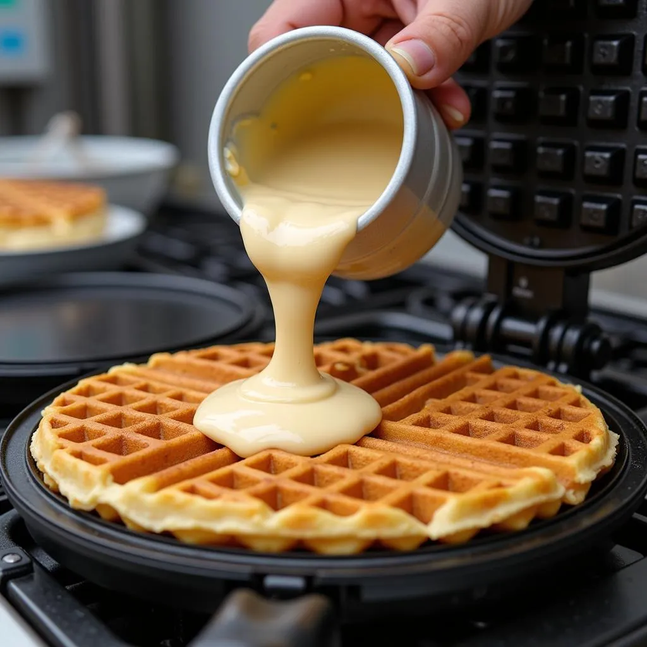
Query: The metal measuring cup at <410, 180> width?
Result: 7.4 cm or so.
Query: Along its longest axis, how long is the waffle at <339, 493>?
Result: 18.3 cm end to end.
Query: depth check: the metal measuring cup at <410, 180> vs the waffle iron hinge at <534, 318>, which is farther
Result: The farther one is the waffle iron hinge.
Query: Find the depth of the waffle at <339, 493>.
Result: About 41.2 cm.
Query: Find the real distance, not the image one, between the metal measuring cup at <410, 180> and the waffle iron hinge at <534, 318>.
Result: Roughly 13.3 cm.
